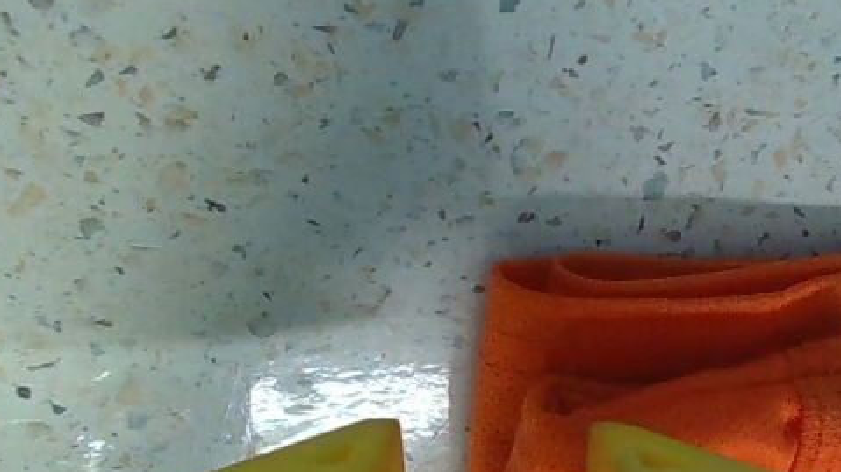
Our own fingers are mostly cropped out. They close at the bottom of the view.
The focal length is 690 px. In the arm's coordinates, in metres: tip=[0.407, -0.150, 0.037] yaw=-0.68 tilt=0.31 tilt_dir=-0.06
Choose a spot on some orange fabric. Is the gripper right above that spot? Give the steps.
Orange fabric: pixel (783, 367)
Where the gripper would land: (458, 369)
Gap right in the picture ≈ 0.049 m
Gap up in the picture ≈ 0.003 m
Picture right, in the arm's axes = (cos(yaw), sin(yaw)) = (cos(-0.68), sin(-0.68)) = (0.778, -0.629)
Picture up, in the arm's axes = (-sin(yaw), cos(yaw)) = (0.629, 0.778)
Move = gap right × picture right + gap up × picture up = 0.049 × (0.778, -0.629) + 0.003 × (0.629, 0.778) = (0.040, -0.028) m
New position = tip + move = (0.407, -0.150) + (0.040, -0.028) = (0.447, -0.178) m
Distance to move = √(0.040² + (-0.028)²) = 0.049 m
Lined up (within 0.02 m)? 0.049 ≥ 0.02, so no
